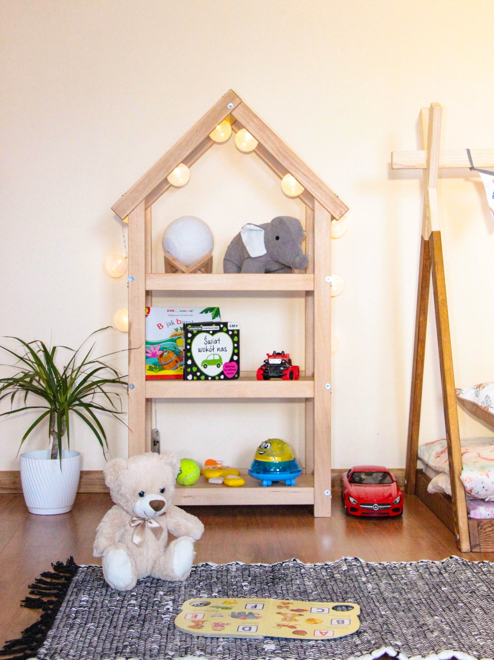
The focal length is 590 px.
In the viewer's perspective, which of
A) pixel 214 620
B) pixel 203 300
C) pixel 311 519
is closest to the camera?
pixel 214 620

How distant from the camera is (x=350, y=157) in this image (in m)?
2.31

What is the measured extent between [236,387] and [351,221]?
846mm

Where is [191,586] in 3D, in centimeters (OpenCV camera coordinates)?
(-13, 62, 141)

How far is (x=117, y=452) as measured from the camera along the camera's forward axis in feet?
7.52

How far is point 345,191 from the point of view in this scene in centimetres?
231

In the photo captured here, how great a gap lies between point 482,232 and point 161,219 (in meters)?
1.27

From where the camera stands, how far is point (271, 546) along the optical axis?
1.70 metres

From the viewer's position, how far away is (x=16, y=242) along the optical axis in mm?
2271

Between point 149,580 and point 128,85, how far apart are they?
179 cm

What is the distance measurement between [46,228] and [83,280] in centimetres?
25

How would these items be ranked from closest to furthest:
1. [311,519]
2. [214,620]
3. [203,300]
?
[214,620] → [311,519] → [203,300]

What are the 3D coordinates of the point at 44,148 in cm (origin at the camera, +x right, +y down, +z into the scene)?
(-78, -70, 227)

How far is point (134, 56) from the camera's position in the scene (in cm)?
227

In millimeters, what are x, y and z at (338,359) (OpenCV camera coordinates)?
(362, 116, 2324)

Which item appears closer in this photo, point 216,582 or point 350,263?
point 216,582

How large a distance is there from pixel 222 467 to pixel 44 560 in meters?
0.77

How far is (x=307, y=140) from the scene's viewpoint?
2301 mm

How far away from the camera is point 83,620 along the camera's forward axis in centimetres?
125

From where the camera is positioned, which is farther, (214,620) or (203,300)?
(203,300)

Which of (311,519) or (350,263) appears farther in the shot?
(350,263)

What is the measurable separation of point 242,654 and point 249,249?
4.17 feet

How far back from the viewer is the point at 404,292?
233cm
